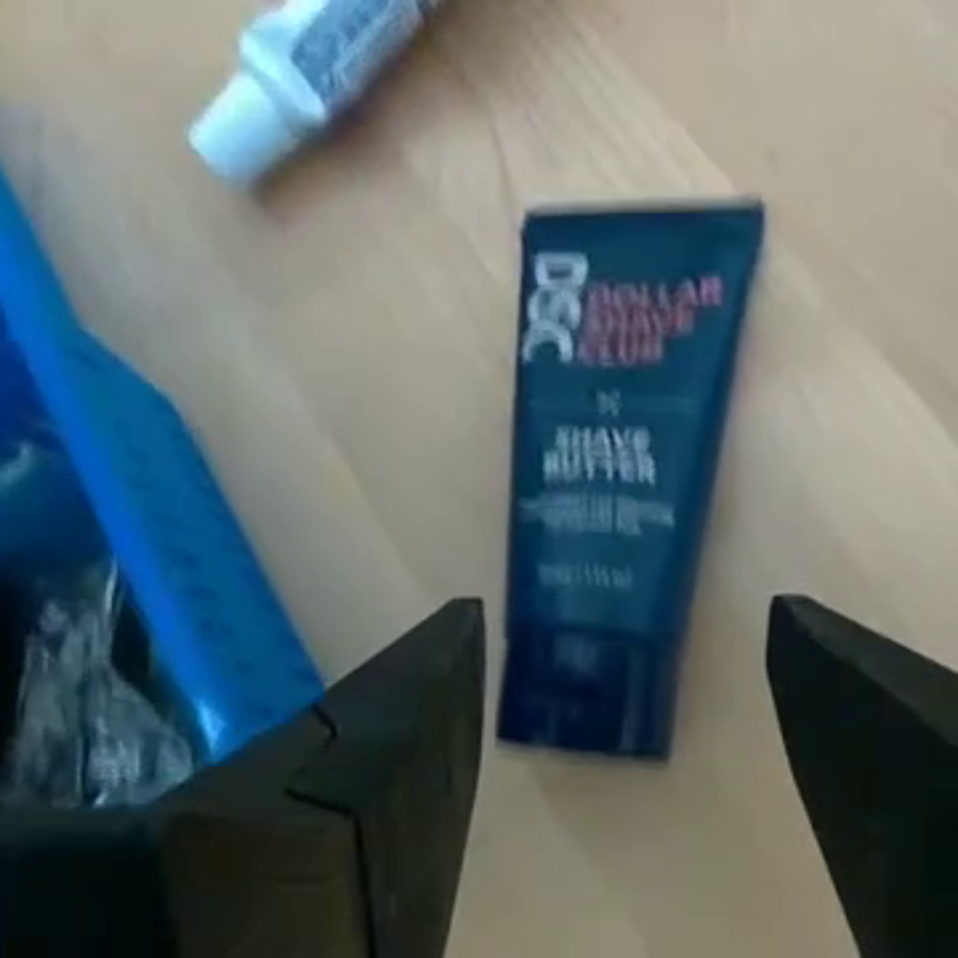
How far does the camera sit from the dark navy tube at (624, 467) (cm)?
14
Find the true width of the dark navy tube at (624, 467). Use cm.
3
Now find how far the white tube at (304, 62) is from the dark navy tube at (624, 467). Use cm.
10
